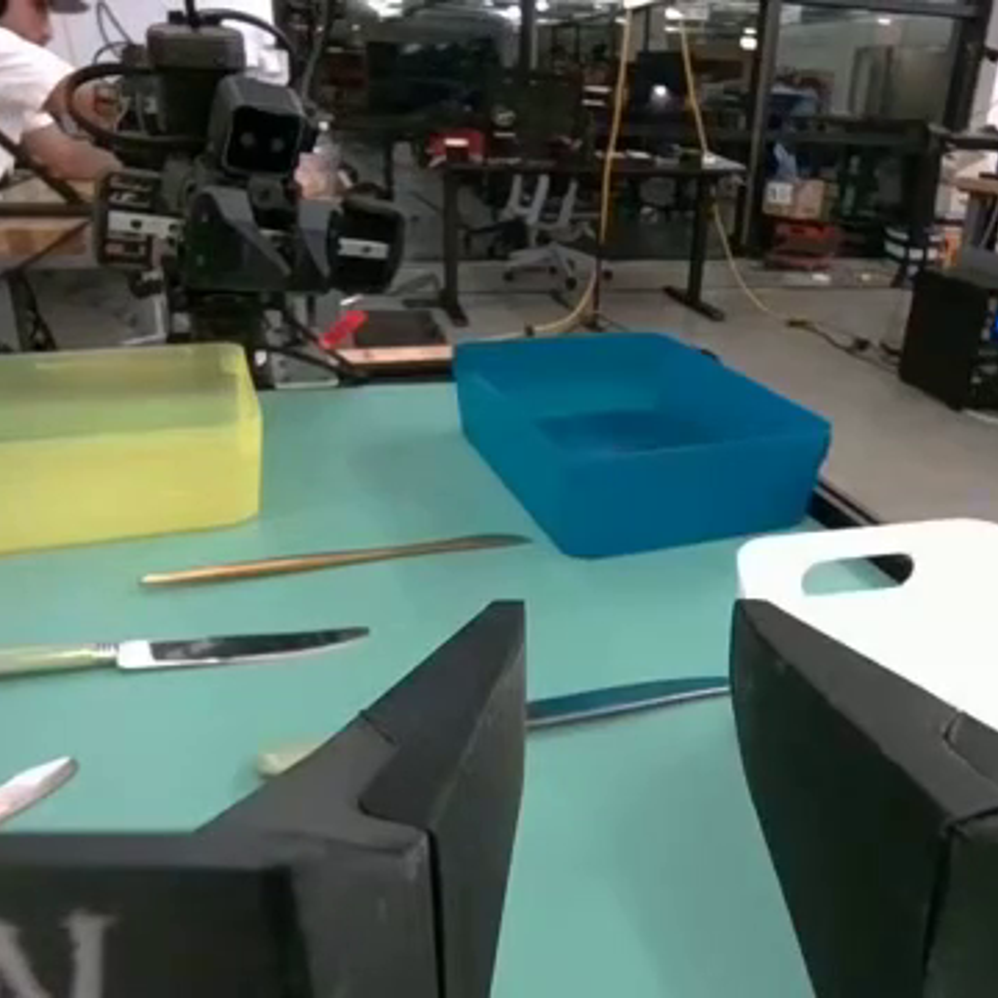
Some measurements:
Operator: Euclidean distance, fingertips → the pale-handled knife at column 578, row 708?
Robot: roughly 29.6 centimetres
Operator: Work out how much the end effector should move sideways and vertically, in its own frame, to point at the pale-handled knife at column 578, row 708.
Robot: left 0.3 centimetres, down 16.8 centimetres
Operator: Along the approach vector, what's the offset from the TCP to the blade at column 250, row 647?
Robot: roughly 27.9 centimetres
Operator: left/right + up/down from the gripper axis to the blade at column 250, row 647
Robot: left 15.6 centimetres, down 15.9 centimetres
